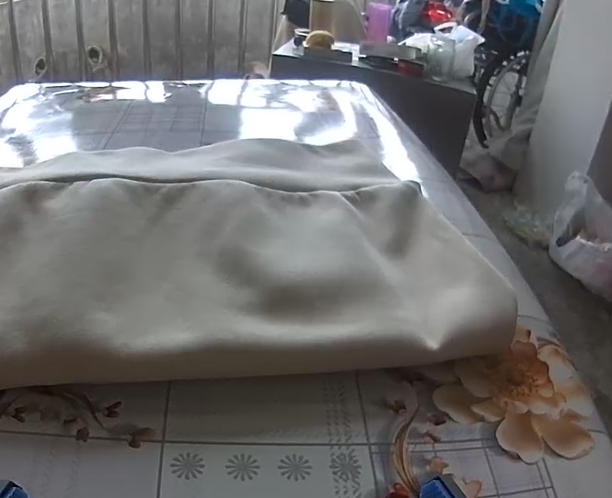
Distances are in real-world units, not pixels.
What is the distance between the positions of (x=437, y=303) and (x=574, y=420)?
0.119 m

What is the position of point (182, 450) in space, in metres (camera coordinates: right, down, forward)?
(-0.057, 0.094, 0.210)

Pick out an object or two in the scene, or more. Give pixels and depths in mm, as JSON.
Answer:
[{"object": "plastic bag", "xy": [591, 237], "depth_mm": 1292}]

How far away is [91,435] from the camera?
0.207 metres

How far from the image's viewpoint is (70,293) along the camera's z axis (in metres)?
0.238

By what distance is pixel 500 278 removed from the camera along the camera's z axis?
12.30 inches

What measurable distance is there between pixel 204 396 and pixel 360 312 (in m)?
0.100

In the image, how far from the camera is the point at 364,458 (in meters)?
0.223

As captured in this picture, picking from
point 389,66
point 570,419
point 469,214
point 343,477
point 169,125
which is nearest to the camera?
point 343,477

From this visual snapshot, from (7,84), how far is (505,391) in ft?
7.812

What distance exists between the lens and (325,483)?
8.18 inches

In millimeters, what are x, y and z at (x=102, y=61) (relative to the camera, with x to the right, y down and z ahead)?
(-894, -920, 2037)

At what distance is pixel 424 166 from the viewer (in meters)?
0.519

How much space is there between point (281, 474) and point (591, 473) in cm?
18.9

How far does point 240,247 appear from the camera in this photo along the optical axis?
29.5 cm

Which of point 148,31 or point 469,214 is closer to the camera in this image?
point 469,214

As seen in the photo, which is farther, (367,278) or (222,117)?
(222,117)

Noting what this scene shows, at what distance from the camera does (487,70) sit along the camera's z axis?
67.72 inches
